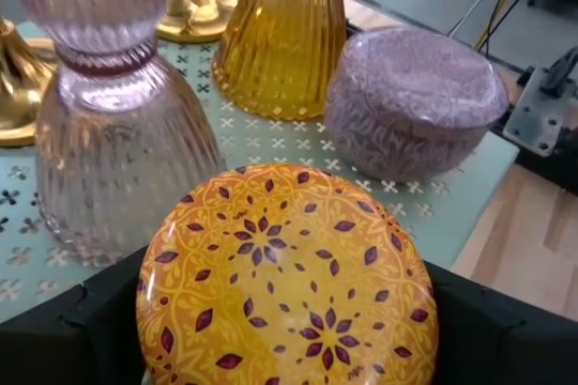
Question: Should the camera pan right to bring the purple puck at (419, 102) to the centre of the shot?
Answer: Yes

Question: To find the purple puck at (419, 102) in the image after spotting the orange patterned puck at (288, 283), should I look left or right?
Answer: Right

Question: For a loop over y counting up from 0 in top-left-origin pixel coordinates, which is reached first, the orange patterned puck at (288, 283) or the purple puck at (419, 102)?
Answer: The purple puck

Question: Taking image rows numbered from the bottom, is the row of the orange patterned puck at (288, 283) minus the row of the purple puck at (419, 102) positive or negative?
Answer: Negative

